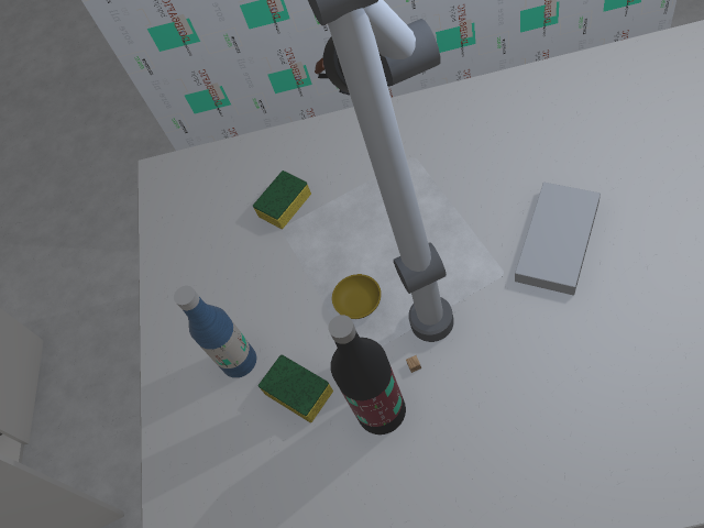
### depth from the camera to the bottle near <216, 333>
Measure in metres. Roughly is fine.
1.1

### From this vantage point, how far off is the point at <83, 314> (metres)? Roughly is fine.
2.3

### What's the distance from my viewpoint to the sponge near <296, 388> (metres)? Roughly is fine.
1.1

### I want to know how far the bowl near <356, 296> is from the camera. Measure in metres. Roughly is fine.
1.2

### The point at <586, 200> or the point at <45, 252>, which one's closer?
point at <586, 200>

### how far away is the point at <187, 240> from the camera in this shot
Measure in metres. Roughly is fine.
1.4

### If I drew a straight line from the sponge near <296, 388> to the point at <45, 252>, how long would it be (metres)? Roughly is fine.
1.6

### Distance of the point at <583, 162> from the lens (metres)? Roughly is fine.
1.3

